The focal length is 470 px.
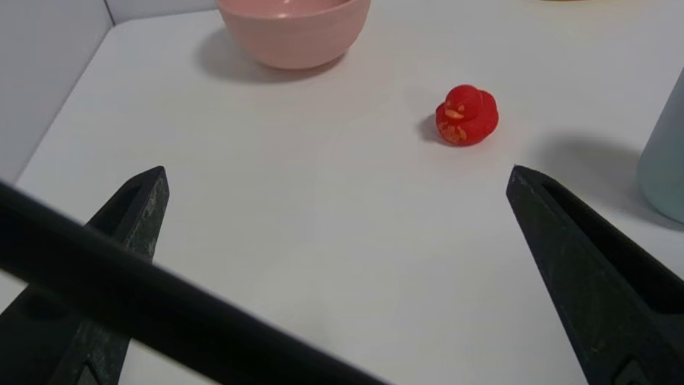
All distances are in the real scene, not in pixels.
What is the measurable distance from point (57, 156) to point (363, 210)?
0.908 feet

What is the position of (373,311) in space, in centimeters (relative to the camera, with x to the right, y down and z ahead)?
(1.7, 6.7, 26.6)

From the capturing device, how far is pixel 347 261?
0.961ft

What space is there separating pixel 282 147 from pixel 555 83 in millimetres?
242

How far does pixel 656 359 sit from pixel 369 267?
21.5 centimetres

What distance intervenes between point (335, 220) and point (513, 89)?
0.685ft

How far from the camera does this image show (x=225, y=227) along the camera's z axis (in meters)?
0.318

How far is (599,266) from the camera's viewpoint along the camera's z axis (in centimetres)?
9.1

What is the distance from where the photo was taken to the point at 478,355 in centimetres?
24.6

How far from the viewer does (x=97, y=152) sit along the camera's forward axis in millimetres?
388

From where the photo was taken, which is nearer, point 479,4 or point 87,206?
point 87,206

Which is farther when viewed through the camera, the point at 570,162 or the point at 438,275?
the point at 570,162

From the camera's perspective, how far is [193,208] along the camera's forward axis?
332 mm

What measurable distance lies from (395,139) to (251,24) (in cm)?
16.2

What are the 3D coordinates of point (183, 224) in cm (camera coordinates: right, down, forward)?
(-11.3, 2.3, 32.2)

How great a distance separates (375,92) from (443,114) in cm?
8.9

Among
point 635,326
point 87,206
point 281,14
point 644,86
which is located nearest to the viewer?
point 635,326

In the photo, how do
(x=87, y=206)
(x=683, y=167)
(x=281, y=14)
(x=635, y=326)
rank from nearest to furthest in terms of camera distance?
(x=635, y=326) < (x=683, y=167) < (x=87, y=206) < (x=281, y=14)

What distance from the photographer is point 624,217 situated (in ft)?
1.005

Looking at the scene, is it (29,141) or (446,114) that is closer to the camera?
(446,114)

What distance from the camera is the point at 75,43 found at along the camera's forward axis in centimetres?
48.2

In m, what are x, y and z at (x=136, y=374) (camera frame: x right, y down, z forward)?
(-0.111, 0.099, 0.242)

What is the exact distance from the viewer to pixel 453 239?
301 mm
